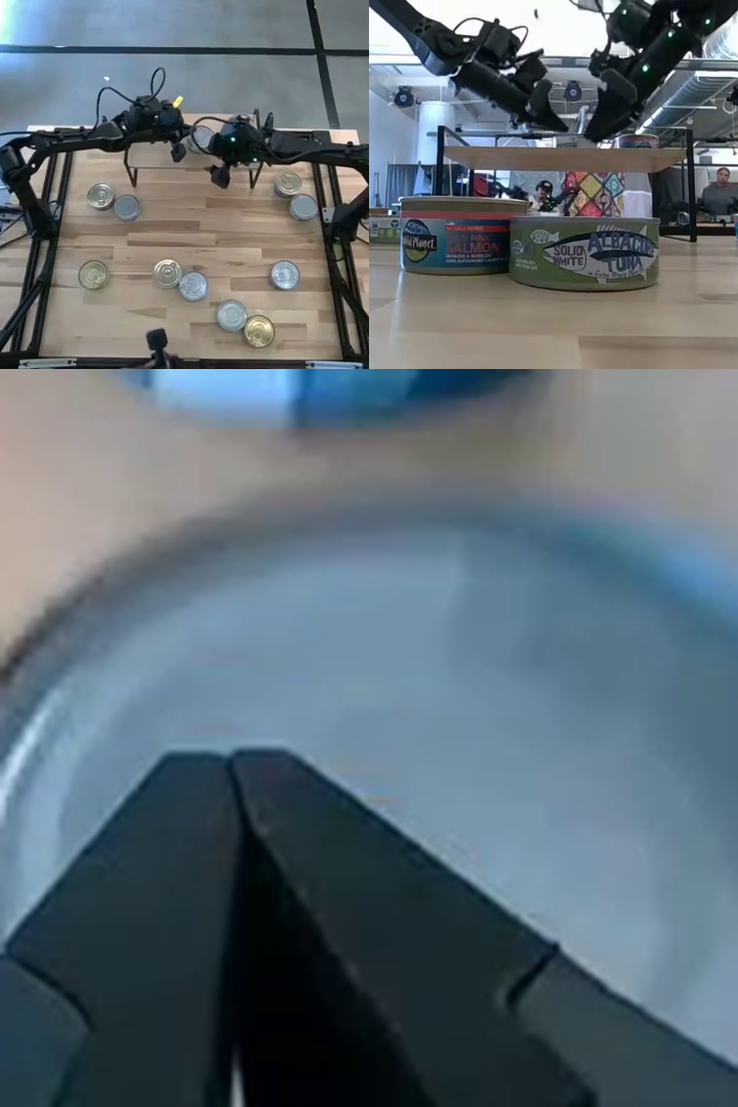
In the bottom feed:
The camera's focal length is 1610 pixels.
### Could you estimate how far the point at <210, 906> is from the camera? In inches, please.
3.2 in

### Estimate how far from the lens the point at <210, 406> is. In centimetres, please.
21.2 cm

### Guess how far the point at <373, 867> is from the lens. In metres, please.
0.087 m

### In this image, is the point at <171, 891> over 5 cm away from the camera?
yes

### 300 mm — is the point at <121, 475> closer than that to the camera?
yes

